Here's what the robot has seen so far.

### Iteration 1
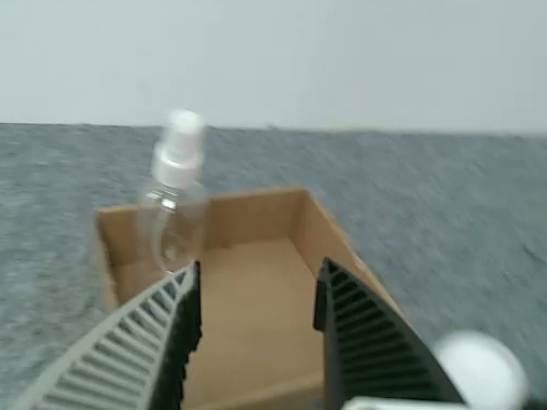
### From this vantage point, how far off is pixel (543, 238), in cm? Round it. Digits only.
50

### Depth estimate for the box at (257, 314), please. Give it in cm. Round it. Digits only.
35

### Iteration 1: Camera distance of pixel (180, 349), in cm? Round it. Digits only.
10

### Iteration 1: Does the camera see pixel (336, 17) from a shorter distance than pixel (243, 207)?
no


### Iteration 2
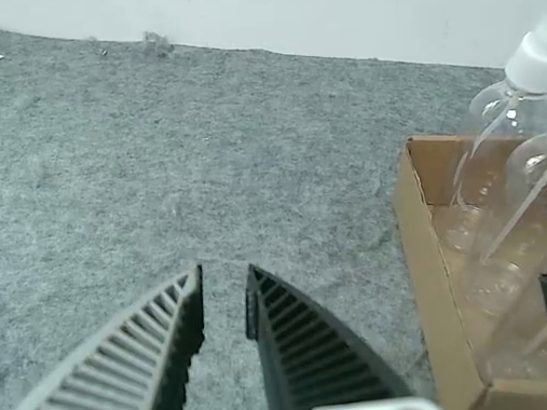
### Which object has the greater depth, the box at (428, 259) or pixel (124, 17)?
pixel (124, 17)

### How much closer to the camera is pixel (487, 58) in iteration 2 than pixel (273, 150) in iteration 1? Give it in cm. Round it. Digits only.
7

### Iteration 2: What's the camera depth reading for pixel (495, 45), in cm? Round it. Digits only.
45

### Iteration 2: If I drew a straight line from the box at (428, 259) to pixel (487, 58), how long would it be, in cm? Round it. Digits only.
29

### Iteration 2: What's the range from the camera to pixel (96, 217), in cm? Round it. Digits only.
32

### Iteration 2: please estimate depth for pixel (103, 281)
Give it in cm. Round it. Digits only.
28

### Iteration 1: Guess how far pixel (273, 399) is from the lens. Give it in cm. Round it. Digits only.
24

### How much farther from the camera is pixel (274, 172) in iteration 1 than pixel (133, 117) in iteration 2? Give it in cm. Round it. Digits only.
9

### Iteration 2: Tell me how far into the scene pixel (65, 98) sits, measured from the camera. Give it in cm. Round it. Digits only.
42

